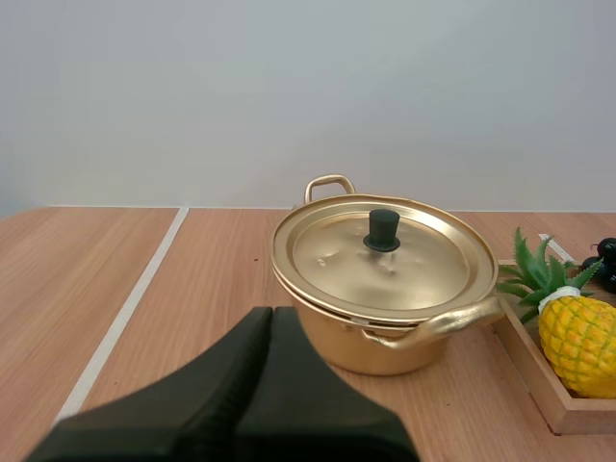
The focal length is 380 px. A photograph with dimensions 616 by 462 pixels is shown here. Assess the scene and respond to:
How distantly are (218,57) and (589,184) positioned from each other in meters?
0.493

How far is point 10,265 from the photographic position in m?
0.384

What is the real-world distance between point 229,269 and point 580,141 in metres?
0.451

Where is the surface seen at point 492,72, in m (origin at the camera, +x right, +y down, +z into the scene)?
(0.199, -0.175, 0.415)

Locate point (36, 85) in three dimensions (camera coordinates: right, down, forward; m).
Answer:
(-0.313, -0.161, 0.416)

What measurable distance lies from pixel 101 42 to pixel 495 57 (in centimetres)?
42.6

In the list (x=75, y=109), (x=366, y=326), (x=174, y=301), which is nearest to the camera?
(x=366, y=326)

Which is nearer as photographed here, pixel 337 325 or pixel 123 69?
pixel 337 325

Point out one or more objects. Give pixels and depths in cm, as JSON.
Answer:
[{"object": "black knob", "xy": [383, 231], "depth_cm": 27.4}]

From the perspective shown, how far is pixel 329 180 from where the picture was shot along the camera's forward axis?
1.202 feet

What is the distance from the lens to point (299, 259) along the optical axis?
280 millimetres

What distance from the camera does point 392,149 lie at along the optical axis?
462 mm

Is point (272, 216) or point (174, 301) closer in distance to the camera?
point (174, 301)

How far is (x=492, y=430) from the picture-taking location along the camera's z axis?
0.786 feet

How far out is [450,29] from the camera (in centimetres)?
39.1

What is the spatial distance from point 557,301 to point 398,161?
25.7cm

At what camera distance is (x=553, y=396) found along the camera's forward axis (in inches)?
9.39

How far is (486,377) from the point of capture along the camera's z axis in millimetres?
274
